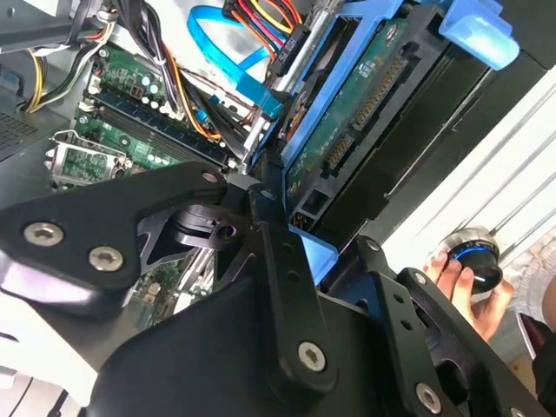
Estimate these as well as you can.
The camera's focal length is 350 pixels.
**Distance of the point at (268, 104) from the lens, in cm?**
Around 15.5cm.

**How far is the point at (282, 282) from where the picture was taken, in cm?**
7.6cm from the camera.

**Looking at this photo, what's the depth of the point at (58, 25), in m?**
Roughly 0.232m.

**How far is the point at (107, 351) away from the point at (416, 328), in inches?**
I get 2.7in.

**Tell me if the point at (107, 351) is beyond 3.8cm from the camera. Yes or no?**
Yes

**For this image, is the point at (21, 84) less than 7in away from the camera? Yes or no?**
No

